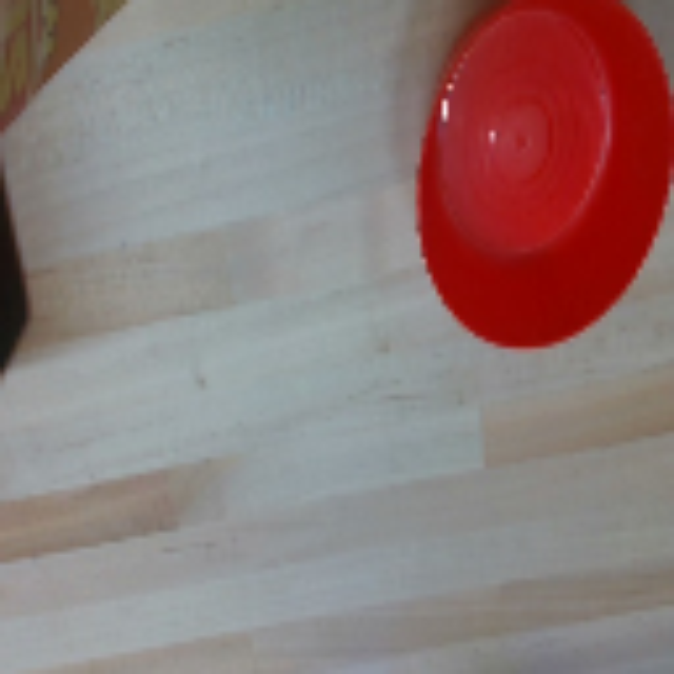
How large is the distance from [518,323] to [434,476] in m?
0.103

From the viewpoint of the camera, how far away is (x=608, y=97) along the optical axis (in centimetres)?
33.9

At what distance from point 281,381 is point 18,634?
0.239m

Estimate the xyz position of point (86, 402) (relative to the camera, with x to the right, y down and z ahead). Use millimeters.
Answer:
(-150, 30, 392)

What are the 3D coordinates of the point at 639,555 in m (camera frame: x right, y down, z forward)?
(0.200, 0.109, 0.435)

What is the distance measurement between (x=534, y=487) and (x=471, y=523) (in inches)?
1.73

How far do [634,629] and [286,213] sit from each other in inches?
12.99

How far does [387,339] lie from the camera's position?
0.378 m

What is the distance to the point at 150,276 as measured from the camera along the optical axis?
1.198ft

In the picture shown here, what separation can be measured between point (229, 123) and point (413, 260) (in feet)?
0.372

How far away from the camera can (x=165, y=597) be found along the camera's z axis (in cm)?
44.3

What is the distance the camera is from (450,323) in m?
0.375

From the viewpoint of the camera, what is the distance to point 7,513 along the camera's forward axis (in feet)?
1.372

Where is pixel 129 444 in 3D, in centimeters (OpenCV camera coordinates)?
(-12.8, 5.0, 40.2)

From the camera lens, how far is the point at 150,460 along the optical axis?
1.330 feet

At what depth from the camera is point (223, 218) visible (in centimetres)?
35.4

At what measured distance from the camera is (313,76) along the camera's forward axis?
329 millimetres
